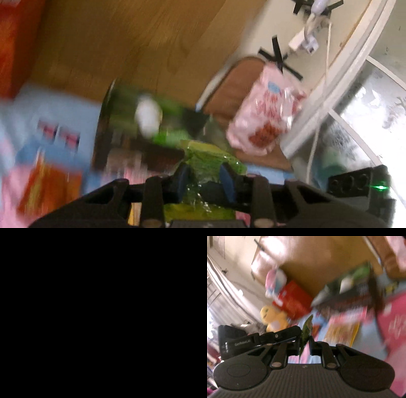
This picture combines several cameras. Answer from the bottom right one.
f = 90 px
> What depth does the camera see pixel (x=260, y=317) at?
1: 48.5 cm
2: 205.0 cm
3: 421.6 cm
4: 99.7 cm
4
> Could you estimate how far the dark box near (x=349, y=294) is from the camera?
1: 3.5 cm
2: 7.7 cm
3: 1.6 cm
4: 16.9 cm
4
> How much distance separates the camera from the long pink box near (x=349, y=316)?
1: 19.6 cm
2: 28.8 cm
1
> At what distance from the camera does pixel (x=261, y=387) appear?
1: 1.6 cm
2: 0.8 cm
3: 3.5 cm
3
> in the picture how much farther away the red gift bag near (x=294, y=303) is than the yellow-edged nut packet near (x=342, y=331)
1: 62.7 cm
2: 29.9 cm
2
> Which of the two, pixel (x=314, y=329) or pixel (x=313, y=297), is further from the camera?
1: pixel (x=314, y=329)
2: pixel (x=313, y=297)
2
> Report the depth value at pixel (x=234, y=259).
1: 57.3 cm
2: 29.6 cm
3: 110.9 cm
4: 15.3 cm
1
